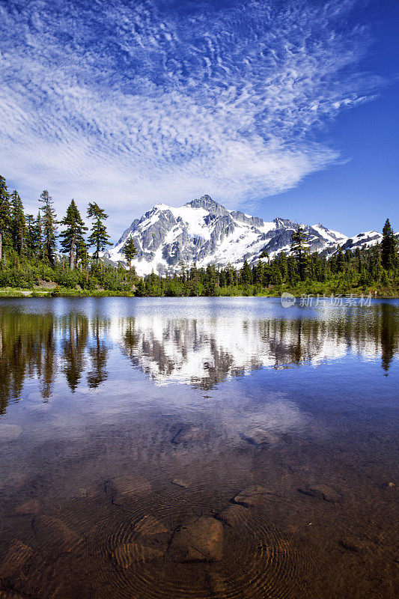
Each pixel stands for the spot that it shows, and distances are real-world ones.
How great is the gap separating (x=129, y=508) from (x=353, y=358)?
13815 millimetres

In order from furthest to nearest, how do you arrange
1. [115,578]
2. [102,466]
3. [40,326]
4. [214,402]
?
[40,326] > [214,402] > [102,466] > [115,578]

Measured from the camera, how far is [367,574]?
3707 millimetres

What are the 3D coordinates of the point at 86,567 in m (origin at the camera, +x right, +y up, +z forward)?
(-1.34, -3.17, 3.83)

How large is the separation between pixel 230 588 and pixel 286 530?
119 cm

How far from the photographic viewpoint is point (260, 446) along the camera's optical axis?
6.75 meters

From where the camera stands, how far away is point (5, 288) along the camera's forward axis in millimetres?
78312

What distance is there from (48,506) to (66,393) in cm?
574

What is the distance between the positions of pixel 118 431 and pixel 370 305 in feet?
227

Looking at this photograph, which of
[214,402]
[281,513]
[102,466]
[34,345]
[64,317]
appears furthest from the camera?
[64,317]

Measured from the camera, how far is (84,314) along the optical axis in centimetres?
3941

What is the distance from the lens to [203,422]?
7969 millimetres

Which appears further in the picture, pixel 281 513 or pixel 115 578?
pixel 281 513

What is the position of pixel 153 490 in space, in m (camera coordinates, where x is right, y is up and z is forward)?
(-0.73, -3.07, 5.20)

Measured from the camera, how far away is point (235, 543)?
163 inches

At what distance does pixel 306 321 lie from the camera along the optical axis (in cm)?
3378

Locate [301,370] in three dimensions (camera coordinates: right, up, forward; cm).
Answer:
(424, -294, 1345)

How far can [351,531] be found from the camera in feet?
14.3

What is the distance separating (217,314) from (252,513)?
1600 inches

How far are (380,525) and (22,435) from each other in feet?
23.2

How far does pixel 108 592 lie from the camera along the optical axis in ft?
11.5

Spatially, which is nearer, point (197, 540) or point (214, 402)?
point (197, 540)

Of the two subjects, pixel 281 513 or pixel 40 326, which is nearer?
pixel 281 513
